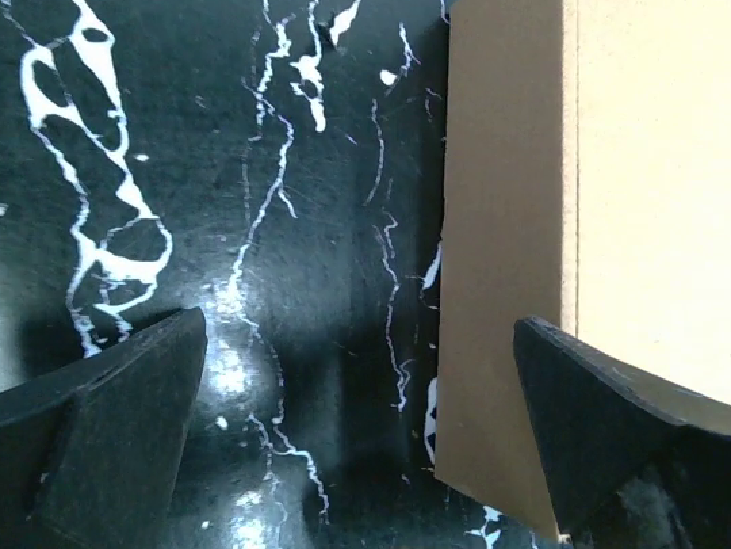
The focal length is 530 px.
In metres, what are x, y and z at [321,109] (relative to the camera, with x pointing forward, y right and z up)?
(0.181, -0.015, 0.057)

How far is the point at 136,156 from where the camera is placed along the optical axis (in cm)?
15.5

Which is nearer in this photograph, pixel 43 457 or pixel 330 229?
pixel 43 457

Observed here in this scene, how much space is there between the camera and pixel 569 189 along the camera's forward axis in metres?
0.145

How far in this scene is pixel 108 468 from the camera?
0.092 metres

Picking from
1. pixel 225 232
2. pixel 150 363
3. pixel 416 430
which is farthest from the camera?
pixel 416 430

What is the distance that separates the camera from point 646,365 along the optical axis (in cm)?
15.1

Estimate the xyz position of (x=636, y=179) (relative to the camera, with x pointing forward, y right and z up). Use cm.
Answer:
(15.5, 8.1, 2.8)

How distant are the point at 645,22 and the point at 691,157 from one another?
0.149ft

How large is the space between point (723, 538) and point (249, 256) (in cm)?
13.7

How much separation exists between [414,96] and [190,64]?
81mm

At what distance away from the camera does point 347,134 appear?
0.185m

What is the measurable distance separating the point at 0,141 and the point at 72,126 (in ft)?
0.059

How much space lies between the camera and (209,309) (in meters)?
0.162

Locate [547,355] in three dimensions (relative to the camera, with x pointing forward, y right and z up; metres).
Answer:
(0.121, 0.042, -0.019)

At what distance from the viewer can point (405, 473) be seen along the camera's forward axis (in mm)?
187

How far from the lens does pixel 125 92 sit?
0.507 feet

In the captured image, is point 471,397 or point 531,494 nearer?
point 531,494

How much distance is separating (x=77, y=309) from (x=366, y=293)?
8.9cm

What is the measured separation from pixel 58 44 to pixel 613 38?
0.535ft

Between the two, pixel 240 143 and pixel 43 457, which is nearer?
pixel 43 457

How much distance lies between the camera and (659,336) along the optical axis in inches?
6.06

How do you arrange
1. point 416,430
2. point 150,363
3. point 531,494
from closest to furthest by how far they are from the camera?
1. point 150,363
2. point 531,494
3. point 416,430
